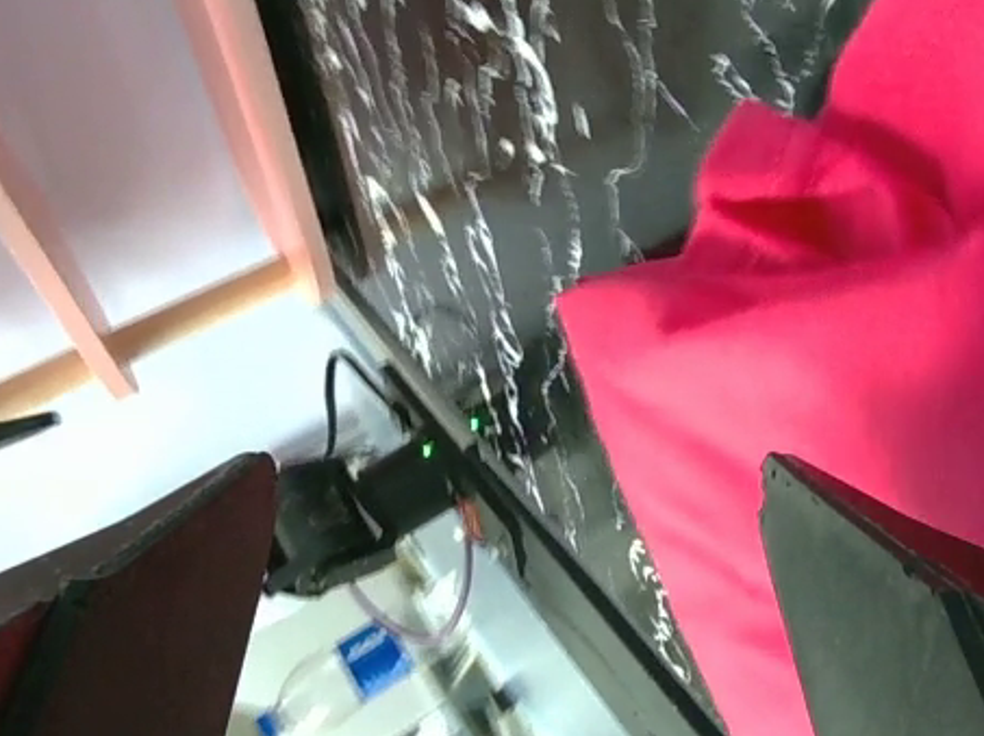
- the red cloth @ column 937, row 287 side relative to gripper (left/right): right
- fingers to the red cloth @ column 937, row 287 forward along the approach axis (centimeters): 1.1
